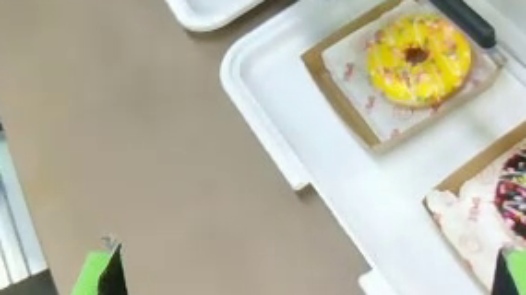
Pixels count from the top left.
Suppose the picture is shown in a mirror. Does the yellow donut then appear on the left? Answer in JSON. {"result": "yes"}
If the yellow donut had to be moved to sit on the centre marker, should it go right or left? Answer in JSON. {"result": "left"}
